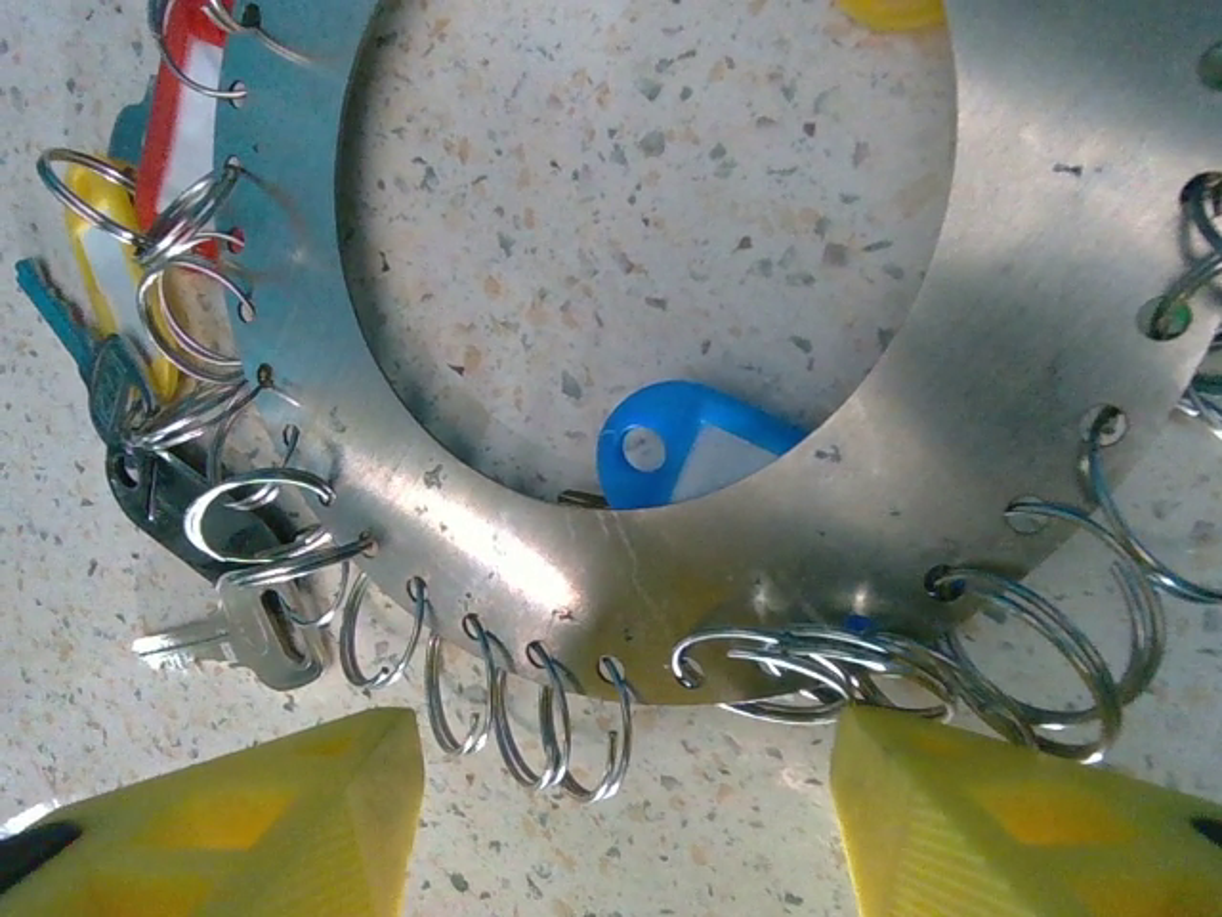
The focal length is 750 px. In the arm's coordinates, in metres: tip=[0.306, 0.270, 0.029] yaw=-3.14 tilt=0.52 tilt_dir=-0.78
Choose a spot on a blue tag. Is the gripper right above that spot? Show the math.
Blue tag: pixel (688, 459)
Where the gripper would land: (660, 702)
Error right in the picture ≈ 0.004 m
Error up in the picture ≈ 0.035 m
Picture right, in the arm's axes = (cos(yaw), sin(yaw)) = (cos(-3.14), sin(-3.14)) = (-1.000, -0.002)
Picture up, in the arm's axes = (-sin(yaw), cos(yaw)) = (0.002, -1.000)
Move = error right · picture right + error up · picture up = 0.004 · (-1.000, -0.002) + 0.035 · (0.002, -1.000) = (-0.004, -0.035) m
Target = tip + move = (0.306, 0.270) + (-0.004, -0.035) = (0.302, 0.235) m
Distance to move = √((-0.004)² + (-0.035)²) = 0.035 m
Lined up (within 0.02 m)? 0.035 ≥ 0.02, so no
